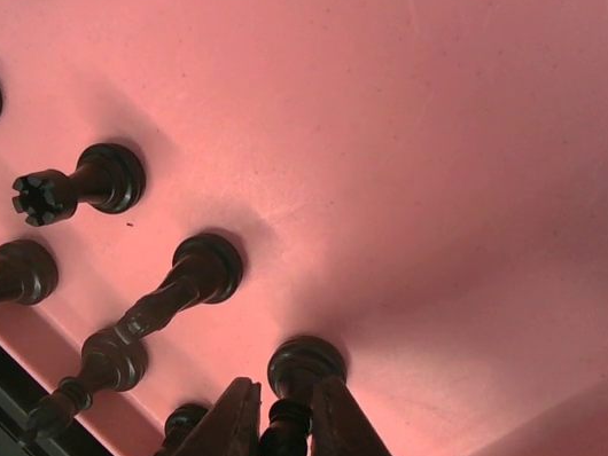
point (517,234) range from camera ... 90 millimeters
nearest pick (point (445,20), point (8,38)) ... Point (445,20)
d(point (140,32), point (255,141)) ... 35 millimeters
viewer distance to point (255,141) ... 100 millimeters
